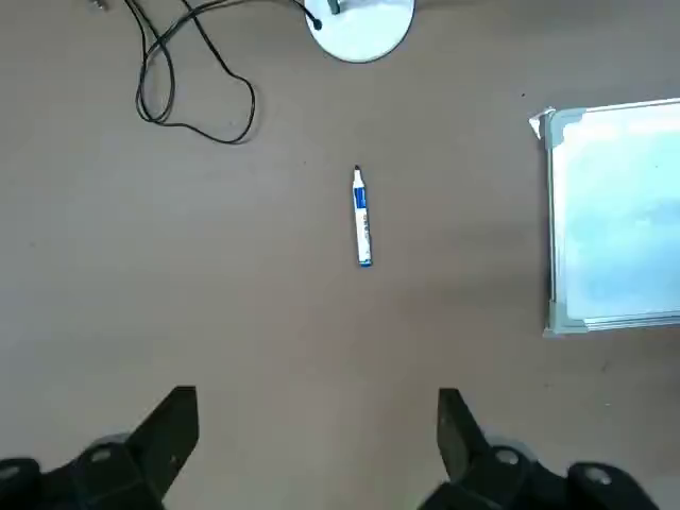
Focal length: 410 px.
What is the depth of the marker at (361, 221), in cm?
55.5
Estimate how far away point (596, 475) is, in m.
0.09
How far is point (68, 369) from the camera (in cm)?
62.2
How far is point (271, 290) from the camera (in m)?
0.59
